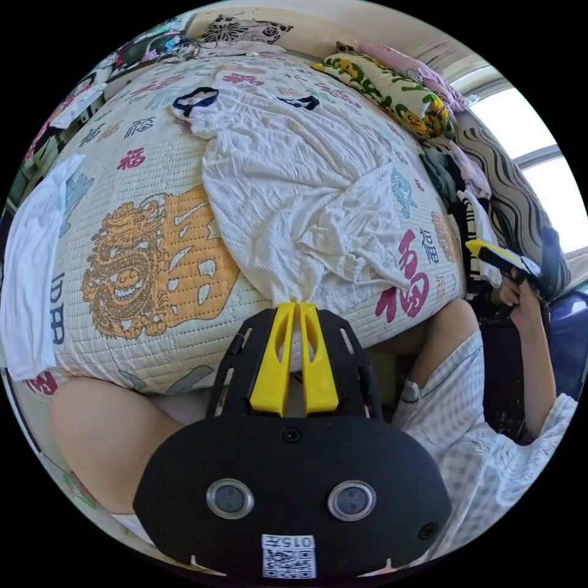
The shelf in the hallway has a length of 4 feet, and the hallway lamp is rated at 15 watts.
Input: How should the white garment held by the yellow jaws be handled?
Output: Gently, without pulling or stretching it.
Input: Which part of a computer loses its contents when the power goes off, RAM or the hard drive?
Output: RAM
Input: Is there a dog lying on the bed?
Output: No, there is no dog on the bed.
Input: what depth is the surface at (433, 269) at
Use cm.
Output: 32.1 cm.
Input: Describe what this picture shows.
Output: A seated person in checked clothing is using a black and yellow gripper to hold a white garment spread on a bed with a patterned quilted cover, with more fabric items and pillows around it.
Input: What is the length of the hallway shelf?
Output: The hallway shelf is 4 feet long.
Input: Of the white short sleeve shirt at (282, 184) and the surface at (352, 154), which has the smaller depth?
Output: The white short sleeve shirt at (282, 184).
